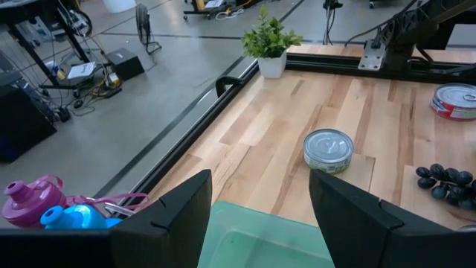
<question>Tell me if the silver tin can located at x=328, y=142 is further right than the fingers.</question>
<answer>Yes.</answer>
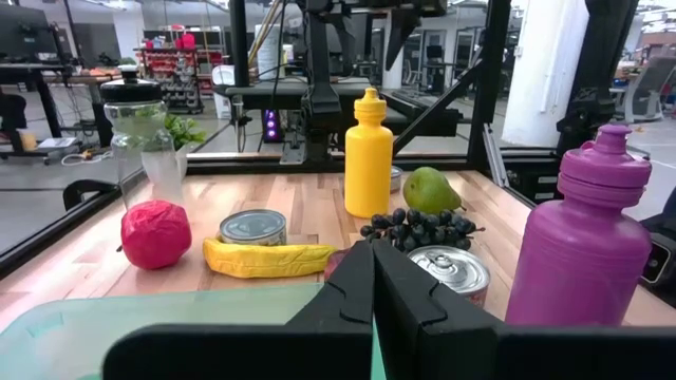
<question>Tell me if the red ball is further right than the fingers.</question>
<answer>No.</answer>
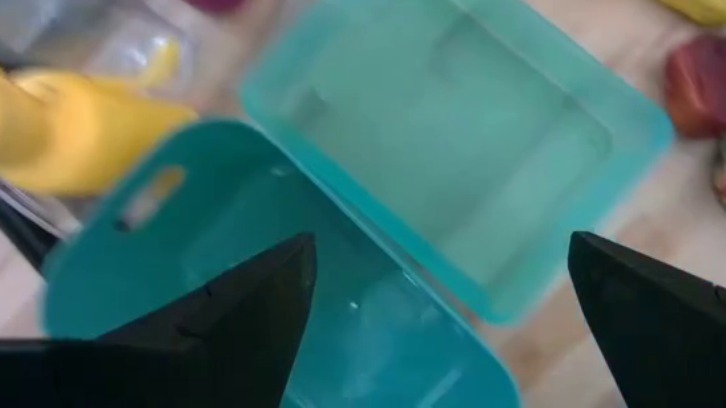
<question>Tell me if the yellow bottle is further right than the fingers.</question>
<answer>No.</answer>
